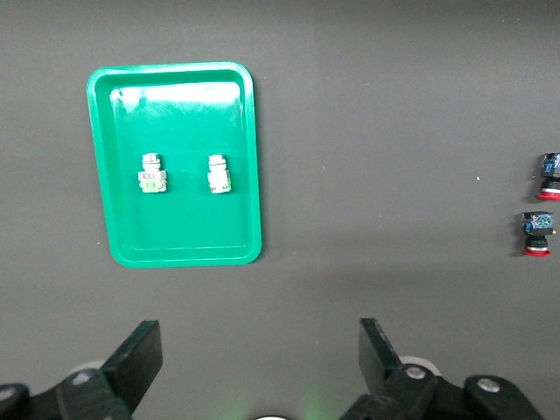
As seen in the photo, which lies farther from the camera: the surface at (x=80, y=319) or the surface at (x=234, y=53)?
The surface at (x=80, y=319)
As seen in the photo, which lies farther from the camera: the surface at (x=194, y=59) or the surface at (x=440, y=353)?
The surface at (x=440, y=353)
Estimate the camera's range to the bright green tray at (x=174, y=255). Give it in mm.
600mm
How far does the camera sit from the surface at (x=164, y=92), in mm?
557mm
